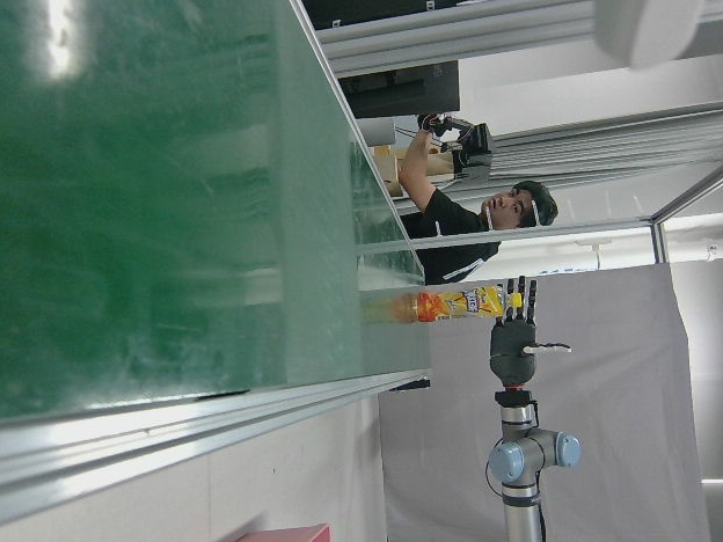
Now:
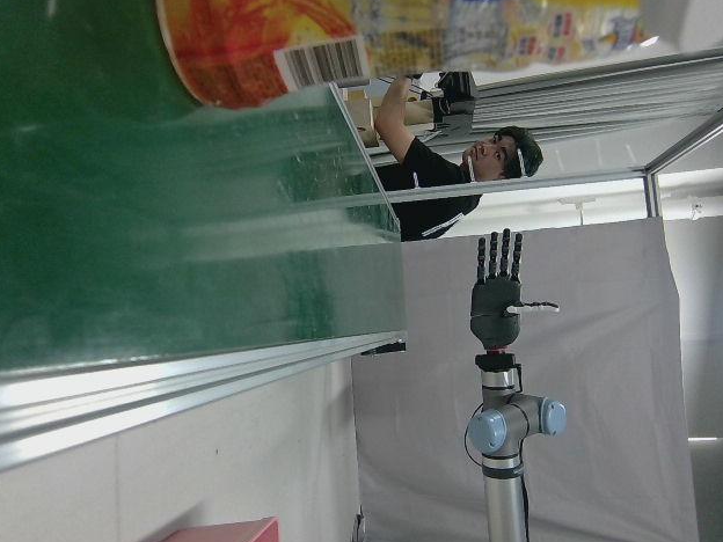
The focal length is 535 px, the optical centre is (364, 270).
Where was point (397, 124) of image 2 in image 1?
[420, 178]
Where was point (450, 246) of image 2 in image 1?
[470, 289]
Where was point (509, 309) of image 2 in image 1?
[525, 350]
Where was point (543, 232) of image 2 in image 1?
[557, 277]
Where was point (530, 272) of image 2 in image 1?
[544, 315]
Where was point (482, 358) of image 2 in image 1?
[501, 395]
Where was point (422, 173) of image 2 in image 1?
[443, 222]
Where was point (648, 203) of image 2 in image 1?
[655, 250]
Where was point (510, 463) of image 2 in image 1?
[528, 492]
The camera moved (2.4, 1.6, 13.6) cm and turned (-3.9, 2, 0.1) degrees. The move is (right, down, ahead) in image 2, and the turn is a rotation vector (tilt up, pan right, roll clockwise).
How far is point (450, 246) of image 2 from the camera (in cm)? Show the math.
Same point in image 1: (470, 289)
Lens distortion: small
With the camera's turn undone = (470, 289) rotated by (3.9, -2, -0.1) degrees = (451, 252)
Shift in y = 252 - 246 = 6 px, too small to triangulate
Depth ≈ 162.2 cm
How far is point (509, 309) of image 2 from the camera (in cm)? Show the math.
Same point in image 1: (525, 350)
Lens distortion: small
With the camera's turn undone = (525, 350) rotated by (3.9, -2, -0.1) degrees = (504, 312)
Shift in x = 504 - 509 = -5 px, too small to triangulate
Depth ≈ 116.3 cm
